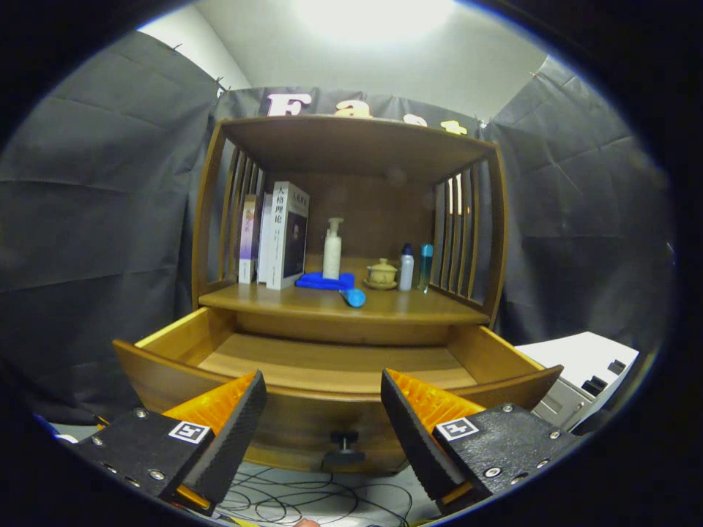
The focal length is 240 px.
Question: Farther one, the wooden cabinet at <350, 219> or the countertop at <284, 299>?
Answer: The wooden cabinet.

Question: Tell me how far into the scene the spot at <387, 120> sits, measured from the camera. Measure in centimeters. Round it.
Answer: The depth is 36 cm.

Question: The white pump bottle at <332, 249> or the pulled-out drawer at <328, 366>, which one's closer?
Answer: The pulled-out drawer is closest.

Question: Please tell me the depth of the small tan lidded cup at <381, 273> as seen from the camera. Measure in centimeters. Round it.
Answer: It's 60 cm away.

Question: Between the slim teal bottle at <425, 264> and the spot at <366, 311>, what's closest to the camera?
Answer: That's the spot at <366, 311>.

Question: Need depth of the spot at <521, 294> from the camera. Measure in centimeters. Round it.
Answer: 96 cm.

